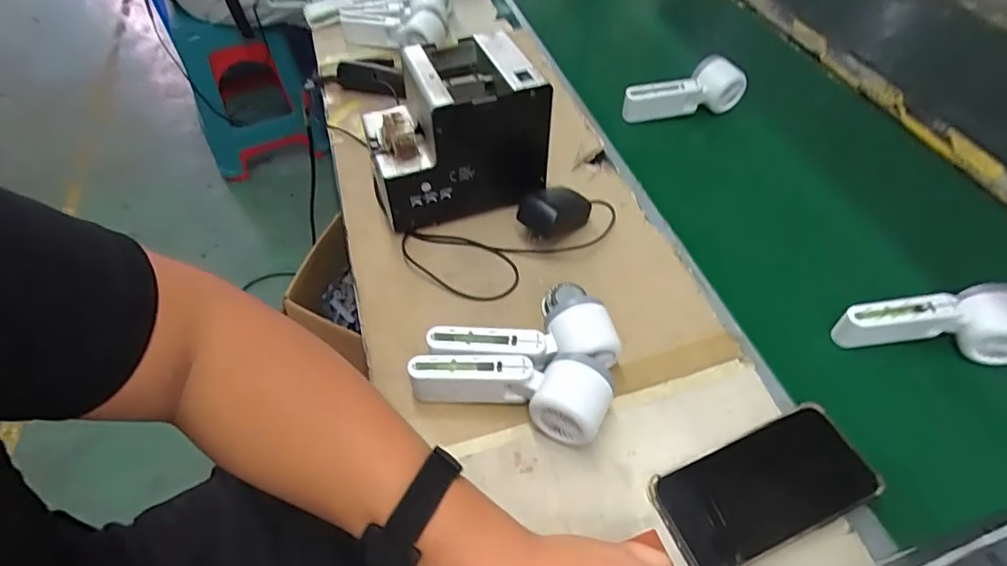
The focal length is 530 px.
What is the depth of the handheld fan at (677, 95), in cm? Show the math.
Edge pixels: (623, 120), (745, 74)
Actual span ≈ 17.6 cm
Span in the image = √((745 - 623)² + (120 - 74)²) = 130 px
Distance from the camera = focal length · actual span / span in the image = 530 · 17.6 / 130 = 71.8 cm
